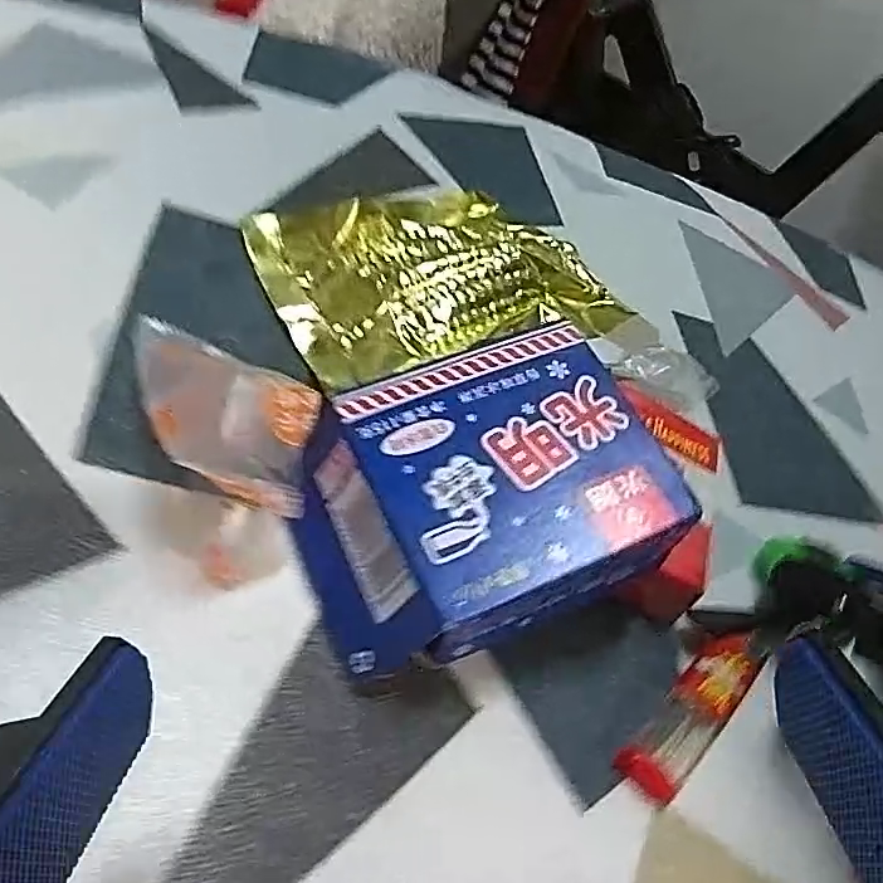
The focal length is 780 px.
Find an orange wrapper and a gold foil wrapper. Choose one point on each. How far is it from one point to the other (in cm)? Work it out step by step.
Orange wrapper: at (225, 423), depth ≈ 20.3 cm
Gold foil wrapper: at (427, 286), depth ≈ 29.6 cm
Offset in the image plane ≈ 7.3 cm
Depth offset = 29.6 - 20.3 = 9.3 cm
Total distance = √(offset in the image plane² + depth offset²) = √(7.3² + 9.3²) = 11.8 cm
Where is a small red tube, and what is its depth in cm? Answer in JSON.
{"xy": [697, 699], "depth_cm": 23.5}
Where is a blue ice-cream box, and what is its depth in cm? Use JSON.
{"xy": [502, 511], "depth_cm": 20.6}
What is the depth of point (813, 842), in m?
0.219
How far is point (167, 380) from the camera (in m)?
0.211
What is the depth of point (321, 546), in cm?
22.0
